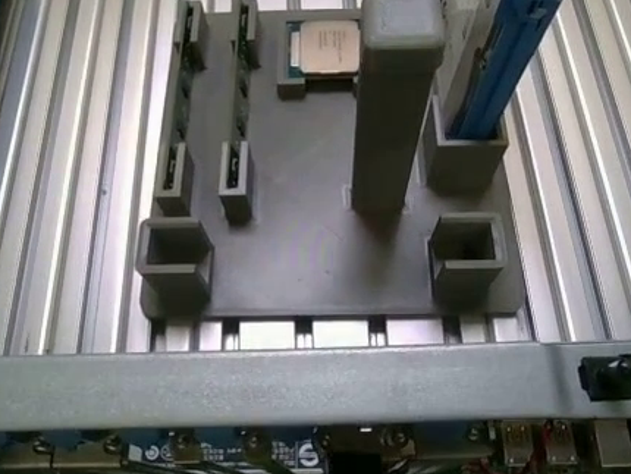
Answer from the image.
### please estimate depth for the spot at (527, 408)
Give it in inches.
4.8 in from the camera.

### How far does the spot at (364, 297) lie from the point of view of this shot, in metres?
Depth: 0.311 m.

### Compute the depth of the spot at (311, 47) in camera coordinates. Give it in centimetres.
37.3 cm.

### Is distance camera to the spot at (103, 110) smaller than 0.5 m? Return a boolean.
True

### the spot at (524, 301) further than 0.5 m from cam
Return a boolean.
False

